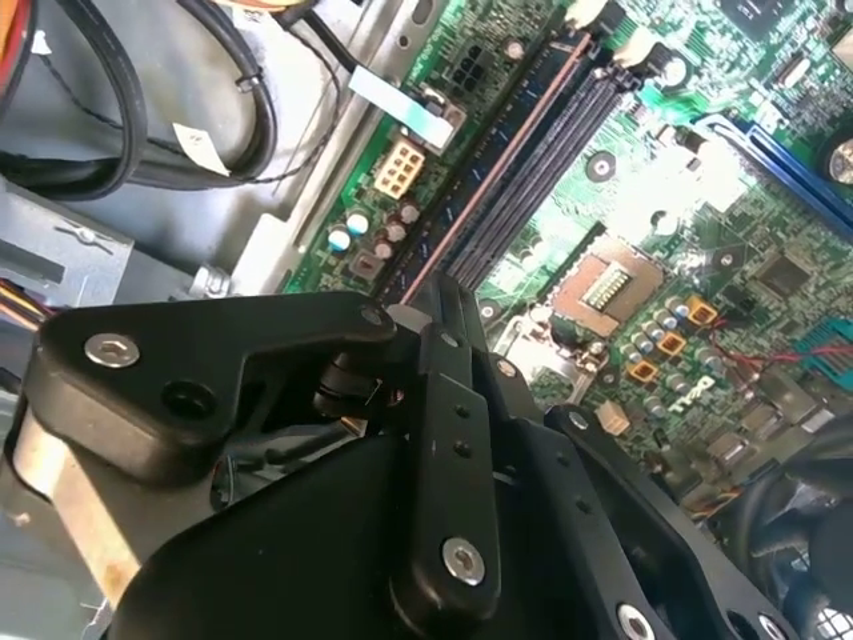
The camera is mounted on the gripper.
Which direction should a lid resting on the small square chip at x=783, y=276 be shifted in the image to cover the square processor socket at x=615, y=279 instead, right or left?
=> Left
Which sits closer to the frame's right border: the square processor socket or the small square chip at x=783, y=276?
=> The small square chip
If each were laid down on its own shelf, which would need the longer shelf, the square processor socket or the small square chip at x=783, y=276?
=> The square processor socket
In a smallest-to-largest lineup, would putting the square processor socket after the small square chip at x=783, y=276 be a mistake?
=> No
